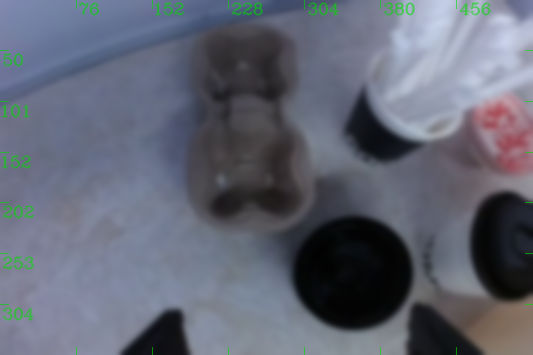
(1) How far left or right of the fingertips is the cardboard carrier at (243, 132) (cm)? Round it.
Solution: The side offset from the fingertips to the cardboard carrier at (243, 132) works out to 4 centimetres left.
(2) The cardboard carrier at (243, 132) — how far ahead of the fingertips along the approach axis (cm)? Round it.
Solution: Measured along the approach axis, the fingertips are short of the cardboard carrier at (243, 132) by 22 centimetres.
